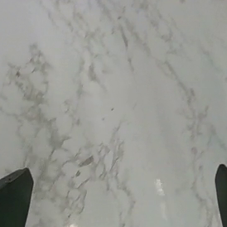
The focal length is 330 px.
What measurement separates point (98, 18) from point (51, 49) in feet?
0.340

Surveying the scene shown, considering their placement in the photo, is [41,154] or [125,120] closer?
[41,154]

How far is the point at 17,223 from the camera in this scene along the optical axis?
129mm

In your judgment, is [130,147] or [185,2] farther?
[185,2]

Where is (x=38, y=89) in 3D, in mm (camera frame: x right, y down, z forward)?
(-105, -34, 463)

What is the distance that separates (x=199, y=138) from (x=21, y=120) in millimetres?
298

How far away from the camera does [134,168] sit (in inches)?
19.23

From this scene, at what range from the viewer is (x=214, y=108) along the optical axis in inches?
23.27

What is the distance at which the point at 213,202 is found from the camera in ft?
1.740

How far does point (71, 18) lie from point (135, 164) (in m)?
0.248

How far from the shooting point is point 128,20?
1.863ft

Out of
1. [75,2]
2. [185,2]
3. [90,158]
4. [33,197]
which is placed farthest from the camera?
[185,2]

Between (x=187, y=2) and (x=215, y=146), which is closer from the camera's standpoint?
(x=215, y=146)

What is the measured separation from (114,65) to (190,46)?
17.2 centimetres

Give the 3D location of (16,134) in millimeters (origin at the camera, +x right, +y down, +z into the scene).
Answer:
(-128, 28, 432)

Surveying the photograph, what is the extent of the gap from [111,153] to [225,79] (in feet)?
0.960

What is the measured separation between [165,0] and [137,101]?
0.221 m

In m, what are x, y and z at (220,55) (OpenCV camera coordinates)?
(0.211, -0.113, 0.639)

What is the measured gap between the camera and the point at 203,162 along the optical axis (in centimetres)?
54.6

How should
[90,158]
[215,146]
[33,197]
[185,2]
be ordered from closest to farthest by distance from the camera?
1. [33,197]
2. [90,158]
3. [215,146]
4. [185,2]

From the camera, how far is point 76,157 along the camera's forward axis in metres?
0.456

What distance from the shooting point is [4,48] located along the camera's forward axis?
461 millimetres

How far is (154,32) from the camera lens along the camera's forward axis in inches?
22.98
